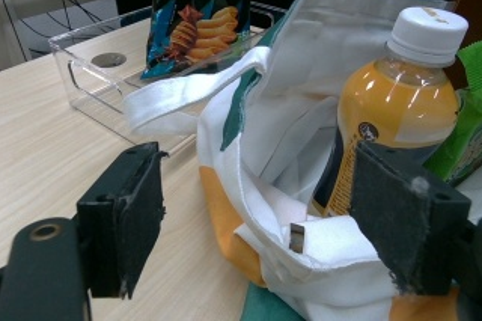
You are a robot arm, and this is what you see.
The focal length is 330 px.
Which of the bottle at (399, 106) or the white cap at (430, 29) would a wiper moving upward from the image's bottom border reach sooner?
the bottle

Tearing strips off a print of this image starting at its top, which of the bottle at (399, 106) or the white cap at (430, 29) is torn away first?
the white cap

